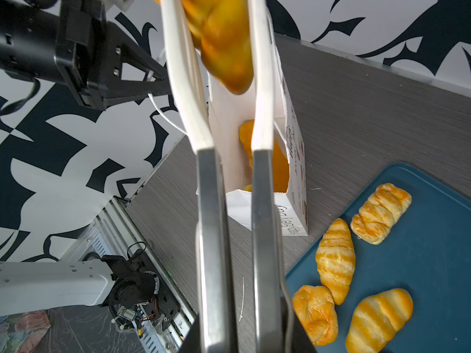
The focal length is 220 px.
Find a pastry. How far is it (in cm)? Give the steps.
Position in the image: (386, 204)
Edge pixels: (361, 238), (398, 188)
Apparent size = sqrt((398 - 361)^2 + (238 - 188)^2) = 62 px
Actual size ≈ 11.1 cm
Depth = focal length * actual size / apparent size = 220 * 11.1 / 62 = 39.4 cm
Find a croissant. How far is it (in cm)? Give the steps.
Position in the image: (335, 257)
Edge pixels: (317, 265), (355, 258)
Apparent size = sqrt((355 - 317)^2 + (265 - 258)^2) = 39 px
Actual size ≈ 6.6 cm
Depth = focal length * actual size / apparent size = 220 * 6.6 / 39 = 37.2 cm
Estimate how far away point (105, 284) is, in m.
0.388
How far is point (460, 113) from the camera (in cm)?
44.6
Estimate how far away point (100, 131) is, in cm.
58.0
